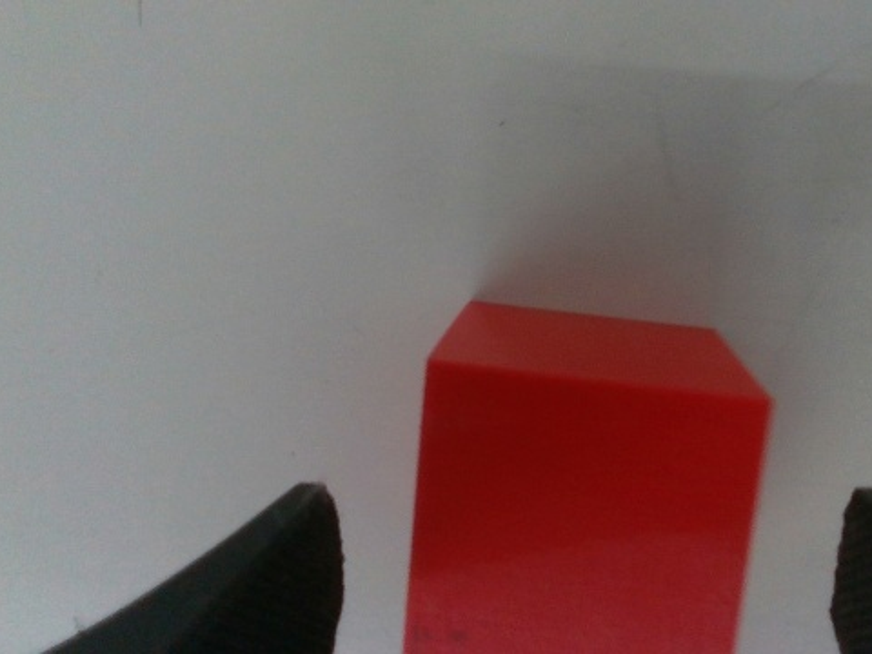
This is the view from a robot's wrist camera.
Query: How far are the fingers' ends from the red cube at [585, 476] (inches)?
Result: 0.4 inches.
